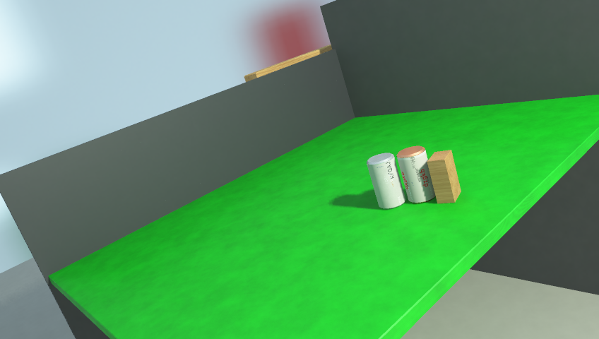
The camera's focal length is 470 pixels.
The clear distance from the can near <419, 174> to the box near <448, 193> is 1.4 centimetres.
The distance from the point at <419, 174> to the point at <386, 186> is 8.0 centimetres.
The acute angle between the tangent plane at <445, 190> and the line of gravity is 0°.
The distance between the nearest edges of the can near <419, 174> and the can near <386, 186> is 0.6 centimetres.
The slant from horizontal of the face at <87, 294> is 0°.
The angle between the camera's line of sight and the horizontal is 15°.
